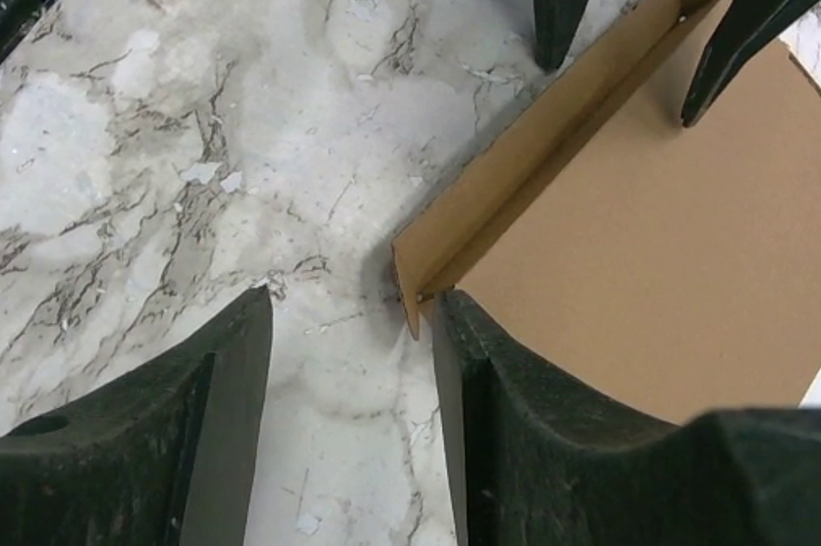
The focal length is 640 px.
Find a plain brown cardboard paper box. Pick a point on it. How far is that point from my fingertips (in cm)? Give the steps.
Where the fingertips would meet: at (351, 301), depth ≈ 14.9 cm
Plain brown cardboard paper box: at (690, 268), depth ≈ 23.9 cm
Forward = object depth - fingertip depth = 23.9 - 14.9 = 9.0 cm
Right of the fingertips ≈ 12.3 cm
Down from the fingertips ≈ -0.1 cm
Straight-line distance = √(forward² + right² + down²) = √(9.0² + 12.3² + (-0.1)²) = 15.2 cm
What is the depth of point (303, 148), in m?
0.236
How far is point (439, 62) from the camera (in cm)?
26.2
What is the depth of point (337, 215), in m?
0.235
